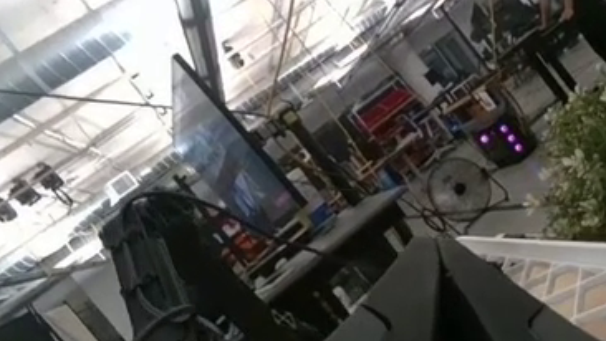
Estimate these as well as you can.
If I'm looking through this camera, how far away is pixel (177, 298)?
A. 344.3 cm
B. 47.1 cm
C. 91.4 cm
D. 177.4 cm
B. 47.1 cm
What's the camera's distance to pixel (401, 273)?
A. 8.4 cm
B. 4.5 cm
A. 8.4 cm
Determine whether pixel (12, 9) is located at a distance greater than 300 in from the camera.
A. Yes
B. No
B. No
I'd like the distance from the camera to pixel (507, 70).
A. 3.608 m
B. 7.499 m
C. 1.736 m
A. 3.608 m
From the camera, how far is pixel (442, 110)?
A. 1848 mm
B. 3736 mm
B. 3736 mm
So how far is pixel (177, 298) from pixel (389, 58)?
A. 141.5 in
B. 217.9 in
A. 141.5 in
